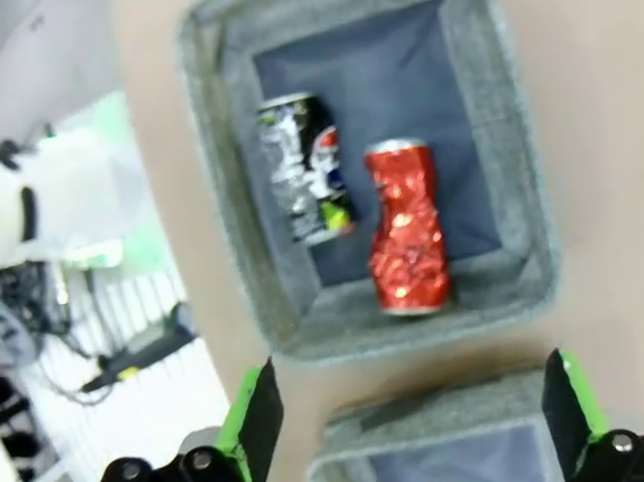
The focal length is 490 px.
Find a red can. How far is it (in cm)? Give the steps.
Position in the image: (408, 263)
Endpoints: (390, 140), (416, 314)
Size in the image = sqrt((416 - 390)^2 + (314 - 140)^2) = 176 px
Physical size: about 12.5 cm
Depth = focal length * physical size / size in the image = 490 * 12.5 / 176 = 34.8 cm
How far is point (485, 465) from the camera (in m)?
0.418
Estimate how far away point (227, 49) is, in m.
0.378
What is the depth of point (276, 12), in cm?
36.5
